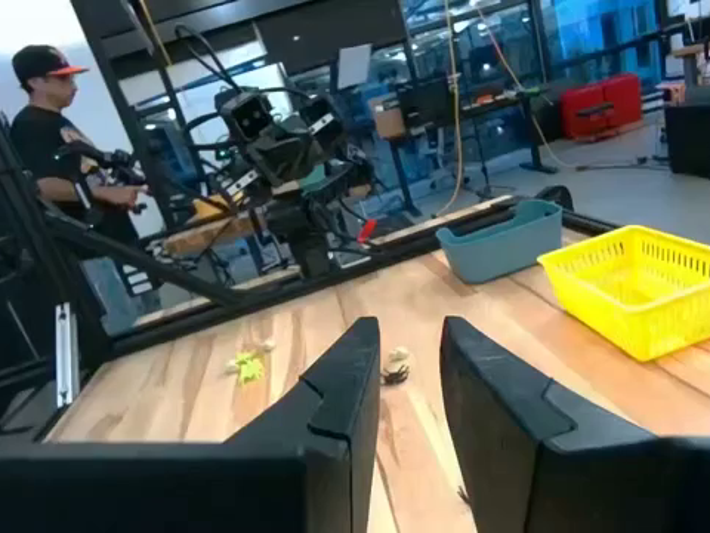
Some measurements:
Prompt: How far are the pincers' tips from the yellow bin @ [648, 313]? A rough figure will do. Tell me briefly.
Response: 31 cm.

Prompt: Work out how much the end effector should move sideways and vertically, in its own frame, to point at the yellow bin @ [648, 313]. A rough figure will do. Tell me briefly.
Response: You'd move 19 cm right and 10 cm down.

